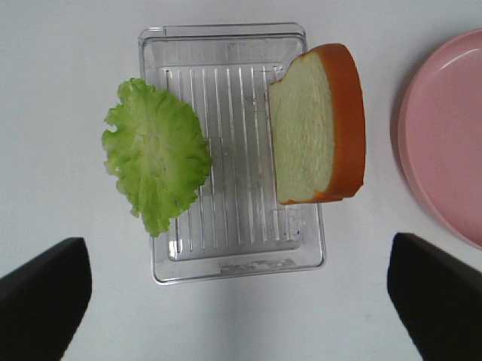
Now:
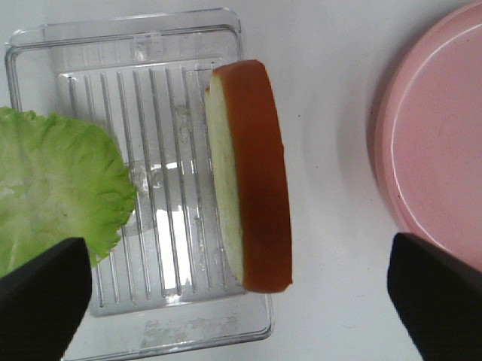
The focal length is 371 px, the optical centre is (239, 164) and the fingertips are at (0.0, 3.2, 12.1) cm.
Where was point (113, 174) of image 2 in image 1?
[197, 143]
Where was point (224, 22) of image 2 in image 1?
[296, 31]
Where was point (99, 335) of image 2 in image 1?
[181, 269]
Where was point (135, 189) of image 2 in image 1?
[210, 158]
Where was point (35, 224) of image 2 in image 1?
[151, 167]
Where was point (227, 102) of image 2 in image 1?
[323, 64]
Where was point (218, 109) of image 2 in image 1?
[308, 75]
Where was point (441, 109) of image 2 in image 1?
[447, 111]
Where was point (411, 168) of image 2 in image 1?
[425, 155]
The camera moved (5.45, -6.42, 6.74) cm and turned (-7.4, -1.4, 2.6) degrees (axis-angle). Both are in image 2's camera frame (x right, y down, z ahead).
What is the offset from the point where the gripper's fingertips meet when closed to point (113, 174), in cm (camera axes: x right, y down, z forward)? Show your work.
Match in image 1: (197, 143)
Lens distortion: small
With the camera's turn undone = (197, 143) rotated by (7.4, 1.4, -2.6) degrees = (204, 96)
Parallax in x = 204 - 113 = 91 px
Pixels from centre = 204 - 239 = -35 px
Depth = (focal length * move right - pixels from centre * move ahead) / parallax = (371 * 5.45 - (-35) * 6.74) / 91 = (2021.95 - (-235.9)) / 91 = 2257.85 / 91 = 24.8 cm
Right of the camera = (x - centre x) * depth / focal length = (113 - 239) * 24.8 / 371 = -8.4 cm
Down from the camera = (y - centre y) * depth / focal length = (174 - 164) * 24.8 / 371 = 0.7 cm
Offset = (right, down, depth) - fingertips = (-8.4, 0.7, 24.8) - (0.0, 3.2, 12.1) = (-8.4, -2.5, 12.7) cm
If I closed now, would that point be between the fingertips? no
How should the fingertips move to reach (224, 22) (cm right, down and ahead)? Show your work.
Match in image 1: (296, 31)
Lens distortion: small
With the camera's turn undone = (296, 31) rotated by (7.4, 1.4, -2.6) degrees = (301, -30)
Parallax in x = 301 - 224 = 77 px
Pixels from centre = 301 - 239 = 62 px
Depth = (focal length * move right - pixels from centre * move ahead) / parallax = (371 * 5.45 - 62 * 6.74) / 77 = (2021.95 - 417.88) / 77 = 1604.07 / 77 = 20.8 cm
Right of the camera = (x - centre x) * depth / focal length = (224 - 239) * 20.8 / 371 = -0.8 cm
Down from the camera = (y - centre y) * depth / focal length = (22 - 164) * 20.8 / 371 = -8.0 cm
Offset = (right, down, depth) - fingertips = (-0.8, -8.0, 20.8) - (0.0, 3.2, 12.1) = (-0.8, -11.2, 8.7) cm
If I closed now, would that point be between the fingertips? no
